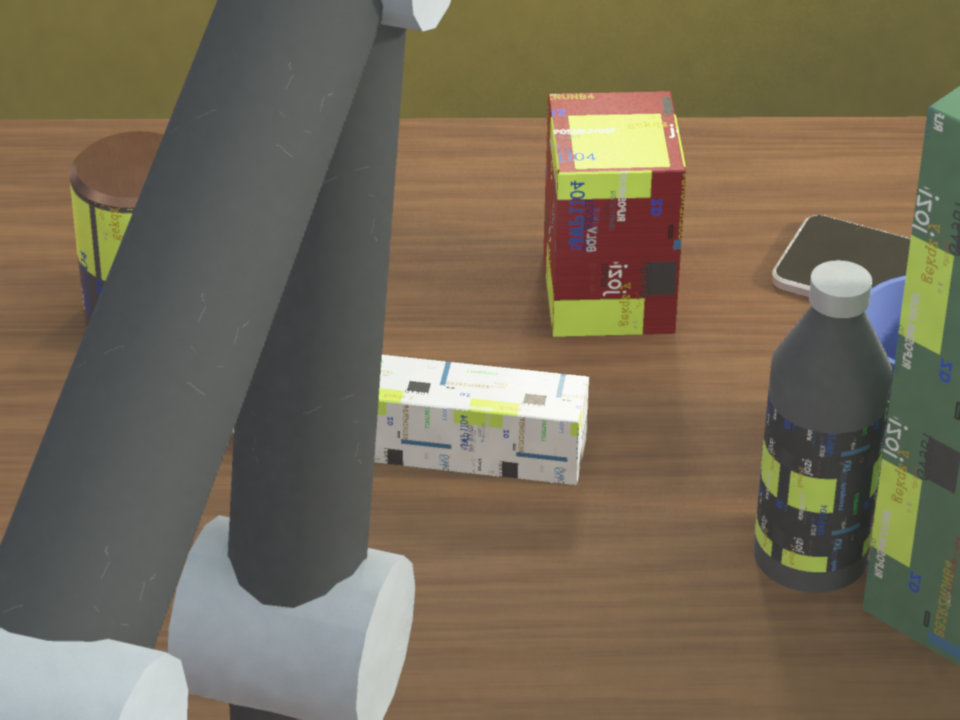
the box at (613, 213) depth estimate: 1.59 m.
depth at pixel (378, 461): 1.56 m.
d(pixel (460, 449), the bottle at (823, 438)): 0.22 m.
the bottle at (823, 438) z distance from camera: 1.41 m.
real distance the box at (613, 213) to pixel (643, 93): 0.09 m.
